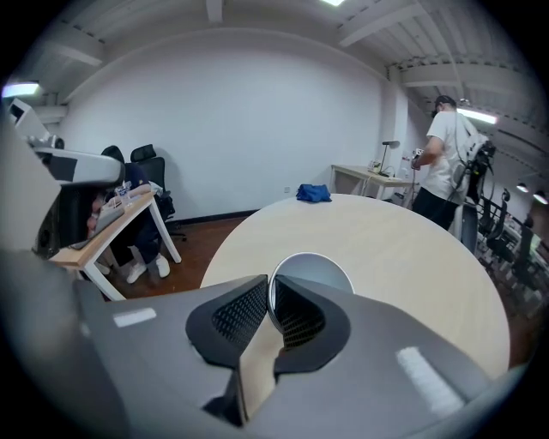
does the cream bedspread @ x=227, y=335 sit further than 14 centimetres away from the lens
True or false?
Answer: not visible
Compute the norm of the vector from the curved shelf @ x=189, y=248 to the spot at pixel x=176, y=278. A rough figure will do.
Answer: not visible
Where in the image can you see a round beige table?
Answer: x=394, y=235
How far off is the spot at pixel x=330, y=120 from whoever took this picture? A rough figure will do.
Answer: roughly 150 centimetres
